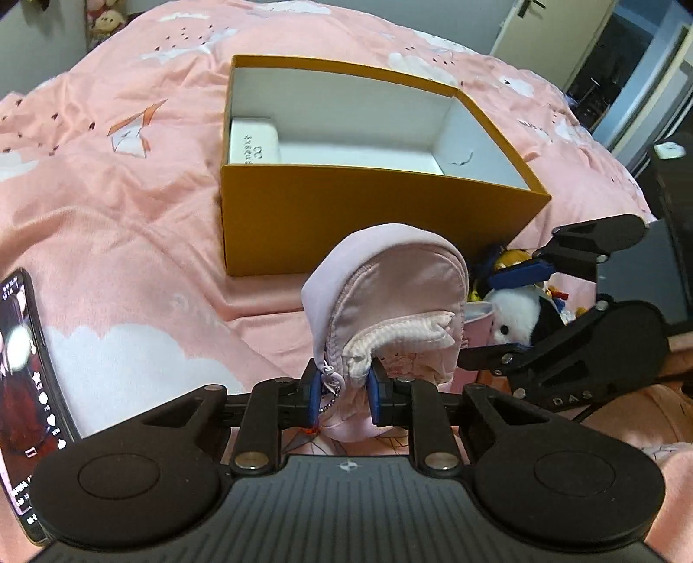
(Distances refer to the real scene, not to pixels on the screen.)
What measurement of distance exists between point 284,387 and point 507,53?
242.5 centimetres

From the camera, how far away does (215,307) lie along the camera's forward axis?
0.232 m

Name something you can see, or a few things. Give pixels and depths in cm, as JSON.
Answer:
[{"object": "black-and-white plush", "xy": [522, 313], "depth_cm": 21.9}, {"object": "pink pouch", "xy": [390, 304], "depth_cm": 13.9}, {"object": "box", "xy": [368, 208], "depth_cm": 22.8}]

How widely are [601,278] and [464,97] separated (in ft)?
1.071

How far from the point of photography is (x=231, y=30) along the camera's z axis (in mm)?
452

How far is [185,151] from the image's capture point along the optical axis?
0.977ft

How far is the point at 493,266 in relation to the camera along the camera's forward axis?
30.2 centimetres

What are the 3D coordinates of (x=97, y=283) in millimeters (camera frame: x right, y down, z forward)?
(-148, -3, 149)

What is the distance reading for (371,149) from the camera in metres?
0.410

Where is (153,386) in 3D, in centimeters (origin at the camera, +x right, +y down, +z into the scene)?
(-9.1, 4.6, 12.7)

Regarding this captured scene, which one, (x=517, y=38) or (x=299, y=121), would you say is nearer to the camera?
(x=299, y=121)

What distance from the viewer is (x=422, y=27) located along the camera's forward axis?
1475 mm

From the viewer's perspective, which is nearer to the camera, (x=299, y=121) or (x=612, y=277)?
(x=612, y=277)

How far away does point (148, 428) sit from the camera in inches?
2.39

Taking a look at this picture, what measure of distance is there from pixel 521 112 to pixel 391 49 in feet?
1.359

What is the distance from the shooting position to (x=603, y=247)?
0.157 metres

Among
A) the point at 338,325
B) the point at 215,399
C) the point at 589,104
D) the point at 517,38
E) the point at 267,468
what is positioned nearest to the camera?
the point at 267,468

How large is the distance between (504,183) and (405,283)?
0.874 feet
